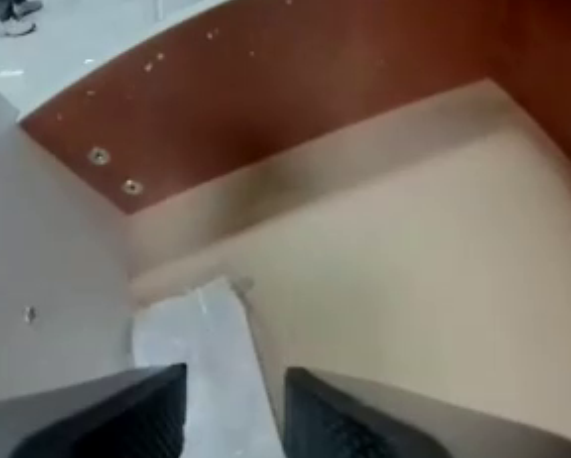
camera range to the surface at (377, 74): 154 mm
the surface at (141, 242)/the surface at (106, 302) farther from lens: the surface at (141, 242)
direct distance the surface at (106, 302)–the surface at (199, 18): 148 mm
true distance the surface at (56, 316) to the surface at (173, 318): 59 mm
